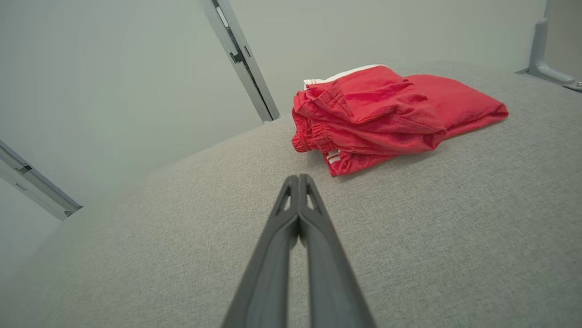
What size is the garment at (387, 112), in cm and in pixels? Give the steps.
True span ~ 23.1 cm
Edge pixels: (295, 134), (478, 92)
Span in the image = sqrt((478 - 295)**2 + (134 - 92)**2) = 188 px
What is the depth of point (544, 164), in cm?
19.7
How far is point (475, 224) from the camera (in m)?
0.185
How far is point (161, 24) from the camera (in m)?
0.689
